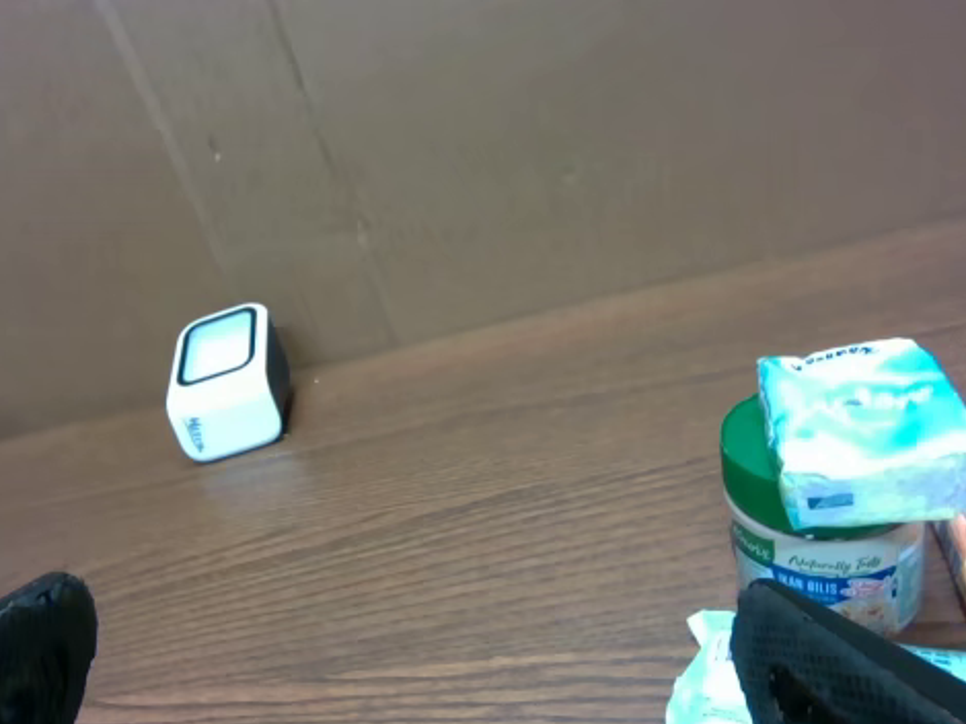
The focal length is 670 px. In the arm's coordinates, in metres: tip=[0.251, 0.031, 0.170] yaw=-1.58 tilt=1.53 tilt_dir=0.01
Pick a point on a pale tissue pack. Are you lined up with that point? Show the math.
Pale tissue pack: pixel (872, 428)
Where the gripper would land if lowered straight down: below the image
Gap right in the image ≈ 0.120 m
Gap up in the image ≈ 0.102 m
Image right, in the arm's axes = (cos(yaw), sin(yaw)) = (cos(-1.58), sin(-1.58)) = (-0.009, -1.000)
Image up, in the arm's axes = (-sin(yaw), cos(yaw)) = (1.000, -0.009)
Move = gap right × image right + gap up × image up = 0.120 × (-0.009, -1.000) + 0.102 × (1.000, -0.009) = (0.101, -0.121) m
Goal = tip + move = (0.251, 0.031) + (0.101, -0.121) = (0.352, -0.090) m
Length of the move = √(0.101² + (-0.121)²) = 0.158 m
Lined up (within 0.02 m)? 0.158 ≥ 0.02, so no
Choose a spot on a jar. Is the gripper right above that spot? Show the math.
Jar: pixel (856, 566)
Where the gripper would land if lowered straight down: below the image
Gap right in the image ≈ 0.111 m
Gap up in the image ≈ 0.095 m
Image right, in the arm's axes = (cos(yaw), sin(yaw)) = (cos(-1.58), sin(-1.58)) = (-0.009, -1.000)
Image up, in the arm's axes = (-sin(yaw), cos(yaw)) = (1.000, -0.009)
Move = gap right × image right + gap up × image up = 0.111 × (-0.009, -1.000) + 0.095 × (1.000, -0.009) = (0.094, -0.112) m
Goal = tip + move = (0.251, 0.031) + (0.094, -0.112) = (0.345, -0.081) m
Length of the move = √(0.094² + (-0.112)²) = 0.146 m
Lined up (within 0.02 m)? 0.146 ≥ 0.02, so no
